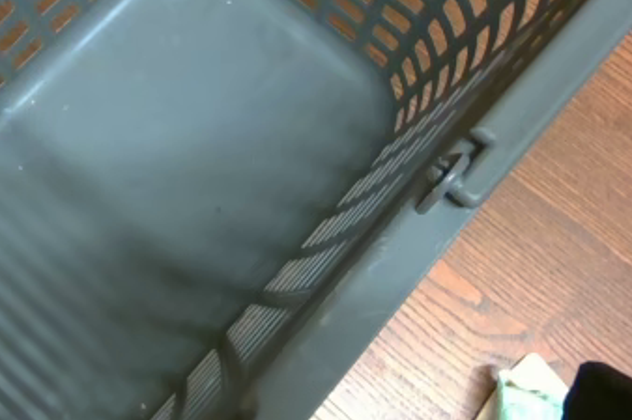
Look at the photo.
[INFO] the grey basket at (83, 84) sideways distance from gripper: 0.13 m to the left
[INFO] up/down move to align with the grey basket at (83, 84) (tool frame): 0.06 m down
